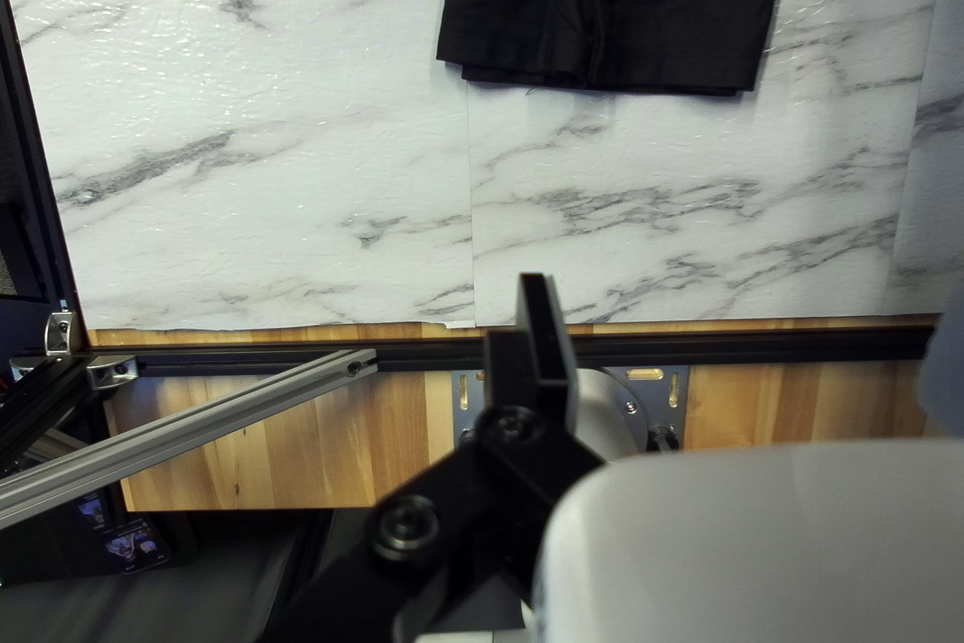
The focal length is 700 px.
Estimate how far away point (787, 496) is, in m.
0.074
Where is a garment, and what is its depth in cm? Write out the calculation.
Position in the image: (588, 6)
Edge pixels: (444, 10), (772, 10)
Apparent span = 772 - 444 = 328 px
True span ≈ 20.8 cm
Depth = focal length · true span / apparent span = 700 · 20.8 / 328 = 44.4 cm
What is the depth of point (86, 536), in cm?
99.2
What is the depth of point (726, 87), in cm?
45.9
